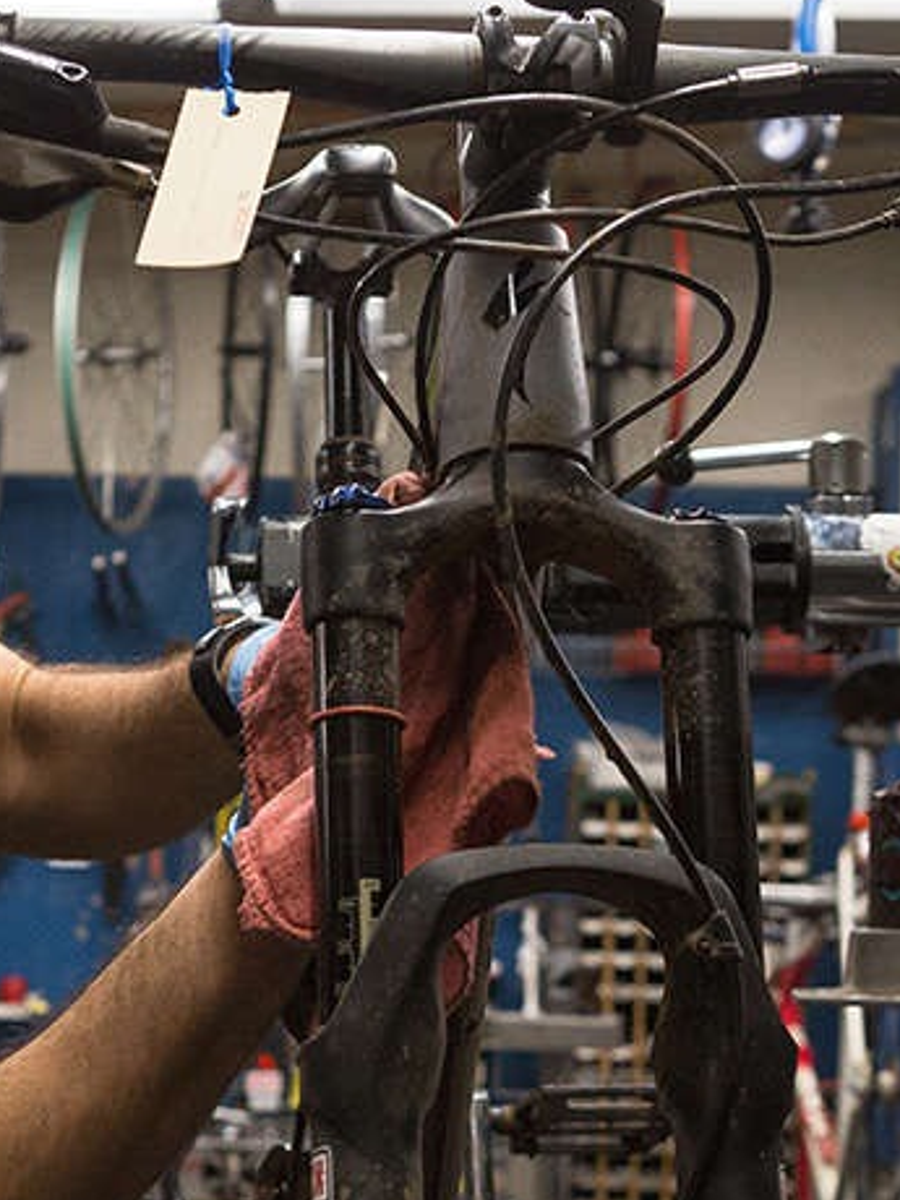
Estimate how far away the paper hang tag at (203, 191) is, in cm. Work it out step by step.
Endpoints: (240, 91), (184, 270)
Actual span ≈ 8.4 cm
Span in the image = sqrt((240 - 184)^2 + (270 - 91)^2) = 188 px
Focal length ≈ 2170 px
Depth = focal length * actual span / span in the image = 2170 * 8.4 / 188 = 97.0 cm
